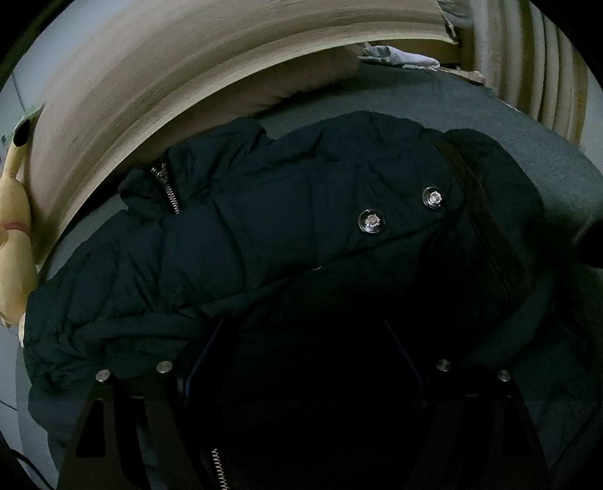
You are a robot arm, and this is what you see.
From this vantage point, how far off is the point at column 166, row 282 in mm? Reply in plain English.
I'd say 129mm.
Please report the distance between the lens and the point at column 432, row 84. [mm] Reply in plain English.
374mm, roughly.
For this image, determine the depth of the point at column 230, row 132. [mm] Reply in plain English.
Estimated at 205mm.
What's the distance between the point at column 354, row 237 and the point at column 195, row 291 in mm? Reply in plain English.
Roughly 92mm.
